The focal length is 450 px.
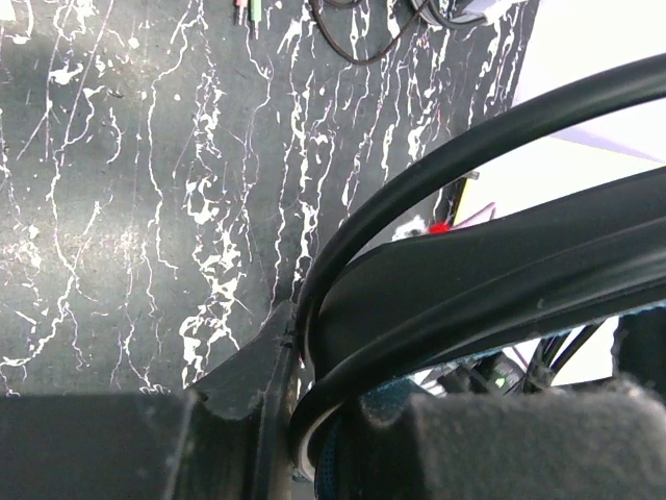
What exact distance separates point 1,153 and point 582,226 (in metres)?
0.338

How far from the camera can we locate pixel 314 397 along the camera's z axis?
0.273 ft

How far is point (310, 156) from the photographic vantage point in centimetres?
47.1

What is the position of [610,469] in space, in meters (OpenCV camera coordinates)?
(0.019, 0.015, 0.031)

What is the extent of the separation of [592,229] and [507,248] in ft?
0.044

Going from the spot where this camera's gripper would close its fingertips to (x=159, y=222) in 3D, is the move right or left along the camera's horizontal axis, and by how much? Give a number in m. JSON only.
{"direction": "left", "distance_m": 0.140}

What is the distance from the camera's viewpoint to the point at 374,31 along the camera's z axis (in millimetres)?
479

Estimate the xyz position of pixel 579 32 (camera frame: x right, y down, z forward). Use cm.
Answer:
(38.5, -34.0, 71.1)

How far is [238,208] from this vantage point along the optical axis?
16.89 inches

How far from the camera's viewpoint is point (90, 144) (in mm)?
321

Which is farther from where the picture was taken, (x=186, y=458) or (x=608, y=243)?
(x=608, y=243)

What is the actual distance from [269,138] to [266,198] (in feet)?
0.193

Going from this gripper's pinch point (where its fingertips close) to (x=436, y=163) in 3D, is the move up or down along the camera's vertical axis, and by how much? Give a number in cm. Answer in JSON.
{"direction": "up", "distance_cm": 3.6}

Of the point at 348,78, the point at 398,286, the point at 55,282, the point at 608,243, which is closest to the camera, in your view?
the point at 608,243

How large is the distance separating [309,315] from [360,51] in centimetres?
43.3

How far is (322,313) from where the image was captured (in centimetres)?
10.2

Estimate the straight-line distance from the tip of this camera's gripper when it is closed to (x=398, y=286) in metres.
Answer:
0.064

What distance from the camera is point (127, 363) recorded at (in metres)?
0.396

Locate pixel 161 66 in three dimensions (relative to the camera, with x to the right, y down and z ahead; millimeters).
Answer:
(-131, -141, 340)

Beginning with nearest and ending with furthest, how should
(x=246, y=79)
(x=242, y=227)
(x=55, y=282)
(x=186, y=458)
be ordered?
(x=186, y=458)
(x=55, y=282)
(x=246, y=79)
(x=242, y=227)

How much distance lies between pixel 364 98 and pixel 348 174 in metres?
0.085

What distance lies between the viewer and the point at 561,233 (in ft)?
0.248

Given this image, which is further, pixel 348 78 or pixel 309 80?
pixel 348 78

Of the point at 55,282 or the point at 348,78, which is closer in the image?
the point at 55,282

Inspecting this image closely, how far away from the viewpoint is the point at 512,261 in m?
0.077

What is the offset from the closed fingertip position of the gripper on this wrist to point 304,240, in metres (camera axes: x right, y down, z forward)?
(-0.025, -0.030, 0.353)

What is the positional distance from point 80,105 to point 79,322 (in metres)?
0.168
